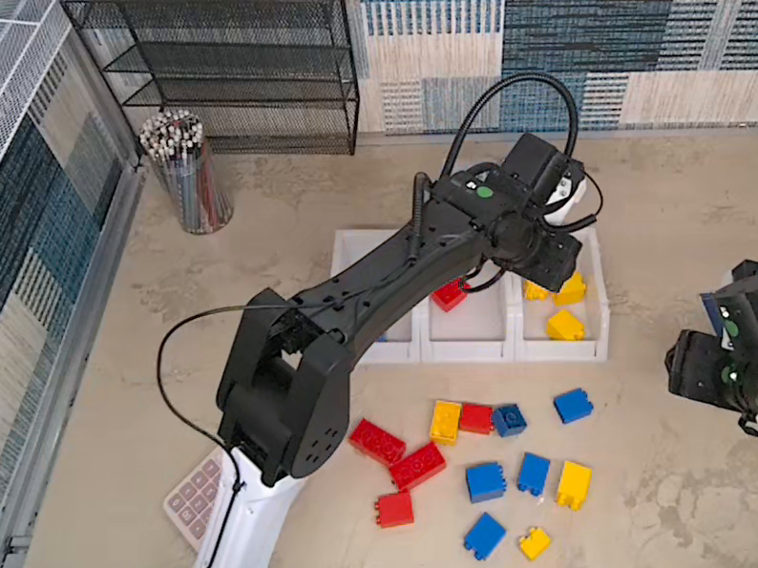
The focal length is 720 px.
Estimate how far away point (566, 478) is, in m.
0.842
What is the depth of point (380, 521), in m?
0.832
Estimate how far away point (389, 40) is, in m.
1.126
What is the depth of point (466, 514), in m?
0.844
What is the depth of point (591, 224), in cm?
76.1
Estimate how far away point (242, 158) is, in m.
1.208
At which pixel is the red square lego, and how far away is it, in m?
(473, 417), 0.912 m
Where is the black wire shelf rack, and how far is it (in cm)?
(244, 38), 111.2 cm
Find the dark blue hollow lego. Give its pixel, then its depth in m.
(510, 419), 0.889 m
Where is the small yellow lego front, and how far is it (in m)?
(536, 541), 0.814 m
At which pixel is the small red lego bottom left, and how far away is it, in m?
(391, 510), 0.845 m
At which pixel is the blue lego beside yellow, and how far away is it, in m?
(535, 469), 0.872 m
